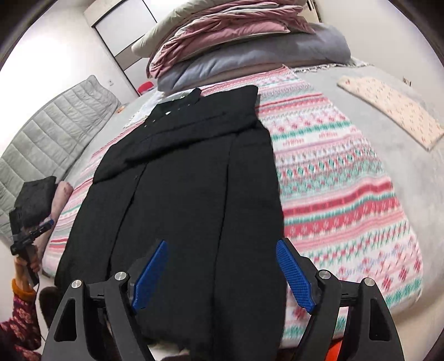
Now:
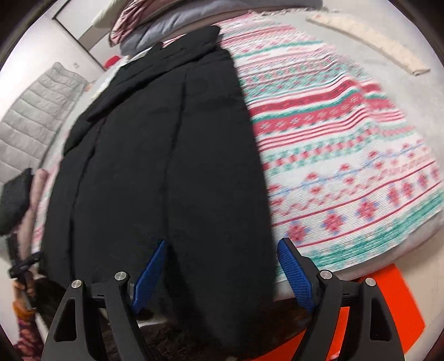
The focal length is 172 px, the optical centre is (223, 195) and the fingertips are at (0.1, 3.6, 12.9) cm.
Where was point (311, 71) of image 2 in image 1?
[337, 168]
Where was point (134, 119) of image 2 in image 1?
[178, 188]
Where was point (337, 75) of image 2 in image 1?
[358, 177]
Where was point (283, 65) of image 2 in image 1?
[314, 157]
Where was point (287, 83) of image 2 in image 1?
[315, 182]
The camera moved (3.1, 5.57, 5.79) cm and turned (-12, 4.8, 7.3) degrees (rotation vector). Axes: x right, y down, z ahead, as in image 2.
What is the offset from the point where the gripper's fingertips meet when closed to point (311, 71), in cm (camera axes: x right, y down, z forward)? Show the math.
Match in image 1: (337, 168)
Lens distortion: too large to triangulate
Depth ≈ 16.1 cm
Right of the camera ≈ 11.6 cm
Down from the camera ≈ -16.4 cm
Offset = (right, down, depth) - fingertips = (11.6, -16.4, 16.1) - (0.1, 3.6, 12.9) = (11.5, -20.0, 3.2) cm
Would closing now pinch that exact spot? no
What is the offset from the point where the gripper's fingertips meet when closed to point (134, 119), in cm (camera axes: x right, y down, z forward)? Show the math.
Match in image 1: (178, 188)
Lens distortion: too large to triangulate
Depth ≈ 22.4 cm
Right of the camera ≈ -14.0 cm
Down from the camera ≈ -11.8 cm
Offset = (right, down, depth) - fingertips = (-14.0, -11.8, 22.4) - (0.1, 3.6, 12.9) = (-14.1, -15.4, 9.5) cm
Would closing now pinch that exact spot? no
